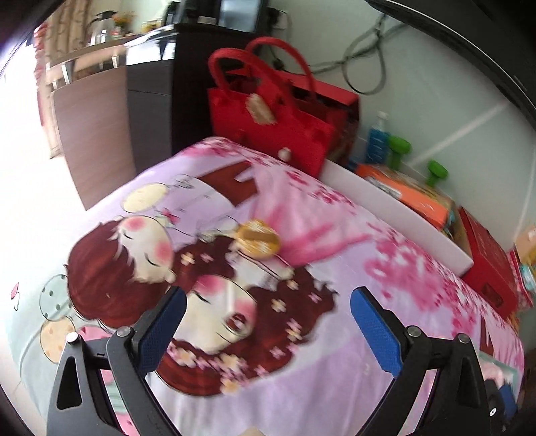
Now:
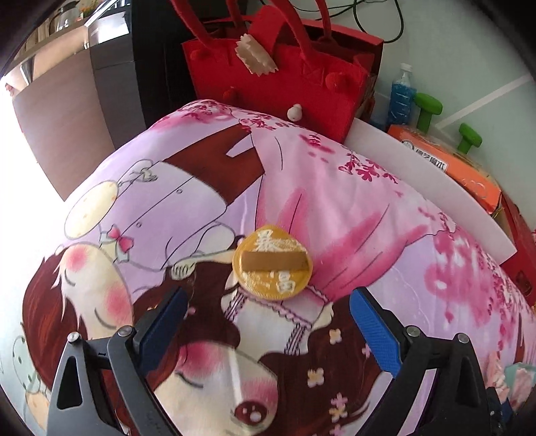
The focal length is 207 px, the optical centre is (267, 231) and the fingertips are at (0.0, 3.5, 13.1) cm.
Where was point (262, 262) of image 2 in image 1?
[252, 235]
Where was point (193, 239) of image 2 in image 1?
[213, 222]
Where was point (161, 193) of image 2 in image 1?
[195, 195]
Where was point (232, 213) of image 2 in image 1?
[236, 212]
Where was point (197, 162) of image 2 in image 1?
[216, 181]
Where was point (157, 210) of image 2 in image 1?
[192, 204]
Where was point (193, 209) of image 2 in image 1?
[213, 206]
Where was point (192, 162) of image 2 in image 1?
[213, 181]
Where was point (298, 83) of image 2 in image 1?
[288, 133]
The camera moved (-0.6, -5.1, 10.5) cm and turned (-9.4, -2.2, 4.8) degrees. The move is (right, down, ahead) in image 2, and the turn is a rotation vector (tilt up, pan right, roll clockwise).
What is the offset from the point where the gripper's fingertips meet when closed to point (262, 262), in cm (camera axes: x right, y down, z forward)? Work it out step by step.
In image 1: (252, 235)
Lens distortion: small
Without the rotation = (252, 235) rotated by (9.4, 2.2, -4.8) degrees = (259, 202)
Parallax in y = 202 - 262 = -60 px
Pixels from centre = 202 - 231 = -29 px
Depth = (focal length · move down - pixels from centre · move ahead) / parallax = (207 · (-5.1) - (-29) · 10.5) / (-60) = (-1055.7 - (-304.5)) / (-60) = -751.2 / (-60) = 12.5 cm
Right of the camera = (x - centre x) · depth / focal length = (262 - 267) · 12.5 / 207 = -0.3 cm
Down from the camera = (y - centre y) · depth / focal length = (262 - 231) · 12.5 / 207 = 1.9 cm
From the fingertips = (right, down, depth) - fingertips = (-0.3, 1.9, 12.5) - (0.0, 3.5, 13.1) = (-0.3, -1.6, -0.6) cm
Between the fingers? maybe
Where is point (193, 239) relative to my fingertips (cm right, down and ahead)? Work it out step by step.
In image 1: (213, 222)
Lens distortion: small
Without the rotation = (213, 222) rotated by (9.4, 2.2, -4.8) degrees = (218, 192)
Parallax in y = 192 - 239 = -47 px
Pixels from centre = 192 - 231 = -39 px
Depth = (focal length · move down - pixels from centre · move ahead) / parallax = (207 · (-5.1) - (-39) · 10.5) / (-47) = (-1055.7 - (-409.5)) / (-47) = -646.2 / (-47) = 13.7 cm
Right of the camera ≈ -5.2 cm
Down from the camera ≈ 0.6 cm
From the fingertips = (right, down, depth) - fingertips = (-5.2, 0.6, 13.7) - (0.0, 3.5, 13.1) = (-5.2, -2.9, 0.6) cm
Between the fingers? no
